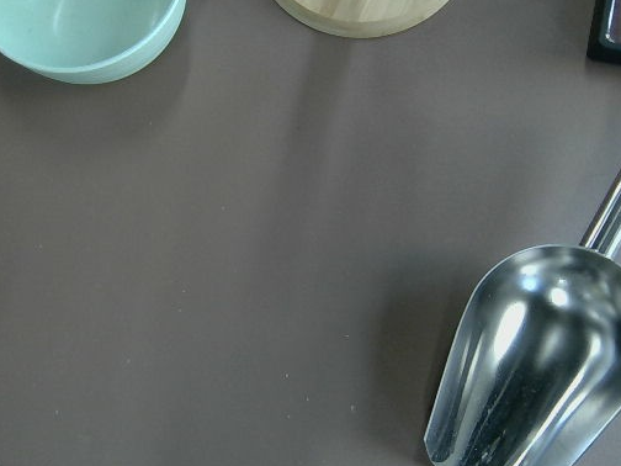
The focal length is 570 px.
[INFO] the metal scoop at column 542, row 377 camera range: 32.1 cm
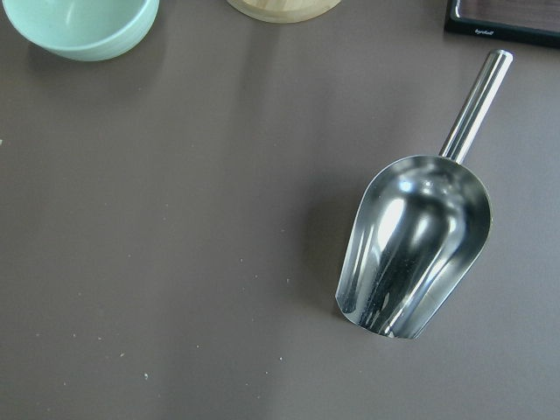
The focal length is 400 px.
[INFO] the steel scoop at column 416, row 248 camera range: 32.4 cm
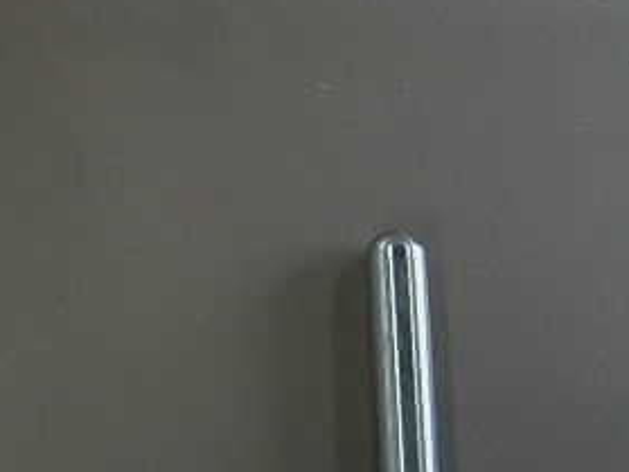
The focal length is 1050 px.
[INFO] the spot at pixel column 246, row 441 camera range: 42.3 cm
